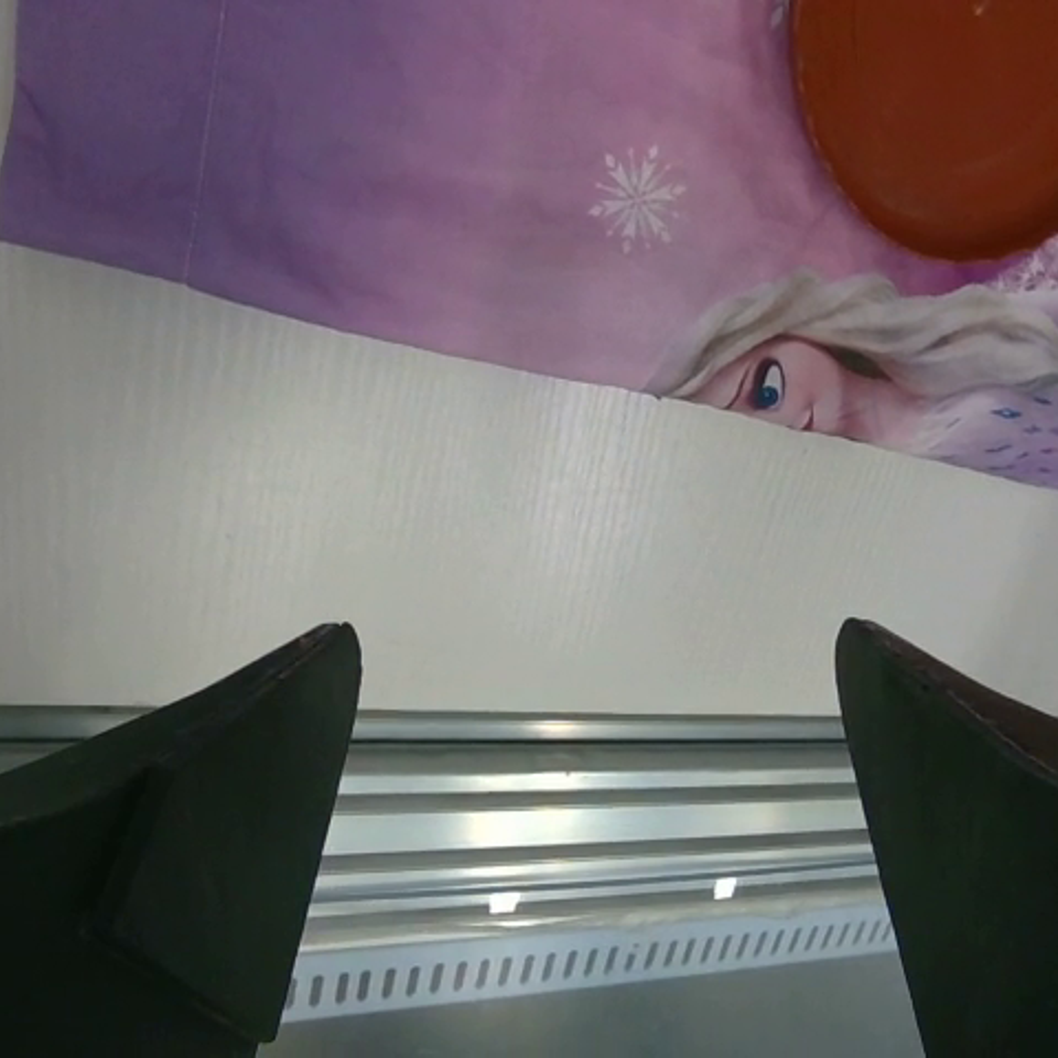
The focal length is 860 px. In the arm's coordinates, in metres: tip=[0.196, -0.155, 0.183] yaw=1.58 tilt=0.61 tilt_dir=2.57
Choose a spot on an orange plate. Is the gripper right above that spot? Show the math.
Orange plate: pixel (977, 122)
Where the gripper would land: (423, 423)
Offset right in the picture ≈ 0.212 m
Offset up in the picture ≈ 0.098 m
Picture right, in the arm's axes = (cos(yaw), sin(yaw)) = (cos(1.58), sin(1.58)) = (-0.009, 1.000)
Picture up, in the arm's axes = (-sin(yaw), cos(yaw)) = (-1.000, -0.009)
Move = offset right · picture right + offset up · picture up = 0.212 · (-0.009, 1.000) + 0.098 · (-1.000, -0.009) = (-0.100, 0.211) m
Goal = tip + move = (0.196, -0.155) + (-0.100, 0.211) = (0.096, 0.056) m
Distance to move = √((-0.100)² + 0.211²) = 0.233 m
Lined up (within 0.02 m)? 0.233 ≥ 0.02, so no
